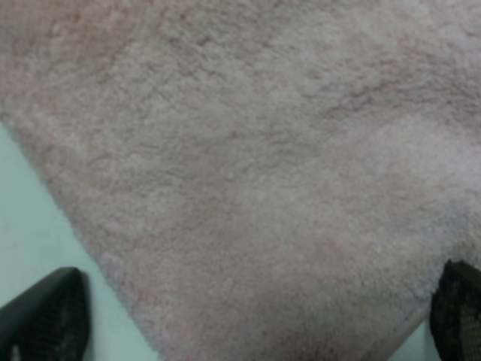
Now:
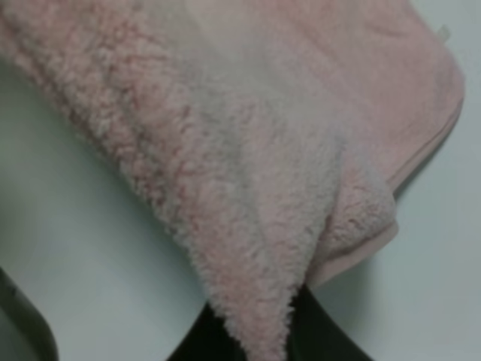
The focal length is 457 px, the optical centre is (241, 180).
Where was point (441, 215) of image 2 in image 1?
out of view
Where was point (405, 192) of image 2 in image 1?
out of view
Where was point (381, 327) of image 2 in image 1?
out of view
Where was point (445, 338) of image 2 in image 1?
out of view
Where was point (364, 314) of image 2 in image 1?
out of view
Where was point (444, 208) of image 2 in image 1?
out of view
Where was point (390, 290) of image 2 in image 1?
out of view
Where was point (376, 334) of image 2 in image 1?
out of view
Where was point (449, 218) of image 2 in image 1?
out of view
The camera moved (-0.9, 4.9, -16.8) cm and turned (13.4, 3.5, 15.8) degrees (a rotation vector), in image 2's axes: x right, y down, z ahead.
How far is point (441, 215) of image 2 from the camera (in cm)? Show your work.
In image 1: out of view, so can't triangulate
Depth by eye ≈ 28.6 cm
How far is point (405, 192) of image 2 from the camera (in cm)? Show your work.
In image 1: out of view, so can't triangulate
Depth by eye ≈ 28.4 cm
